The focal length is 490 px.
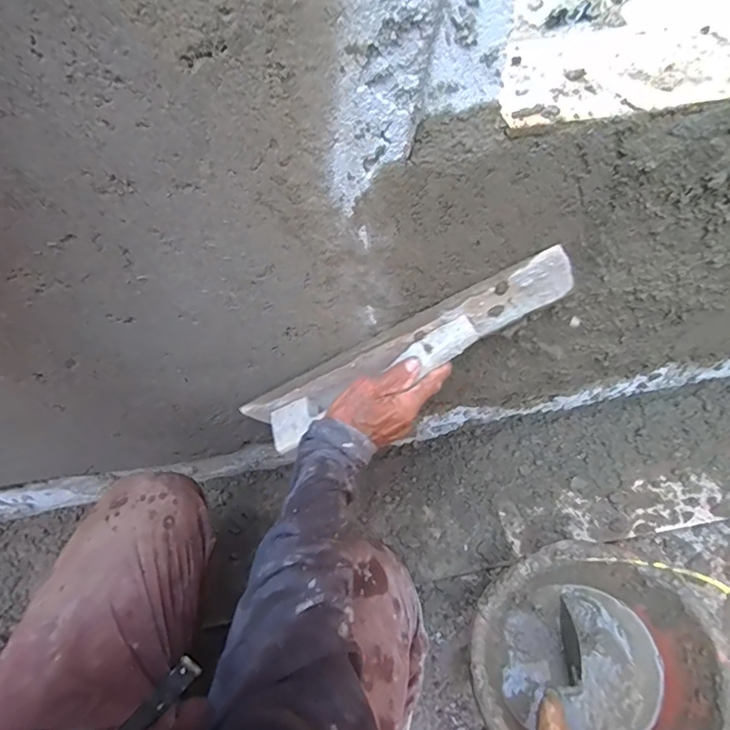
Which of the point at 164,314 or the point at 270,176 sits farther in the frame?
the point at 164,314

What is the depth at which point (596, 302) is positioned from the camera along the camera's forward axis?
0.595 m

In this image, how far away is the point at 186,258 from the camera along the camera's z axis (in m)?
0.420

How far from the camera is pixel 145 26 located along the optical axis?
0.274 meters

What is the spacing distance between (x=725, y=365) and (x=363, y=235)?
821 mm

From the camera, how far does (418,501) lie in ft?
2.803

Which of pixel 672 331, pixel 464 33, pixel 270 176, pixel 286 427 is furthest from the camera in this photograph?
pixel 672 331

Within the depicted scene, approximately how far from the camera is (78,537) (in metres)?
0.545

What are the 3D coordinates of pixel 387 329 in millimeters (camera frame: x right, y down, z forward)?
(25, -40, 560)

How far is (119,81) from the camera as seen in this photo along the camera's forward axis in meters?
0.296

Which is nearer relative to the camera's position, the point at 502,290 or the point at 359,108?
the point at 359,108

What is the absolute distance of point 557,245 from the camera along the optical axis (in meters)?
0.493

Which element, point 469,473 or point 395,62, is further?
point 469,473

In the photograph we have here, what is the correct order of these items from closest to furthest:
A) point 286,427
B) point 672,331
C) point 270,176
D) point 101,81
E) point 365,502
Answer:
1. point 101,81
2. point 270,176
3. point 286,427
4. point 672,331
5. point 365,502

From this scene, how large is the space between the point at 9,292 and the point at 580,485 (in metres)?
0.844

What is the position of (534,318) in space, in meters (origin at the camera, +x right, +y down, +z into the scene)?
(0.204, -0.055, 0.590)

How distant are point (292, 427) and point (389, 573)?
0.231 metres

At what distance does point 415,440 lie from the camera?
3.024ft

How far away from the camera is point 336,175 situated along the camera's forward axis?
0.380m

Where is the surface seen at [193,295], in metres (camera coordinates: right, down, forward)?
(-0.162, -0.065, 0.464)

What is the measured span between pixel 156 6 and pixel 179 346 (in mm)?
325

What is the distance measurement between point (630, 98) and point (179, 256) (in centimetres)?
38.8

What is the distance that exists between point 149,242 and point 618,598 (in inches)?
29.25
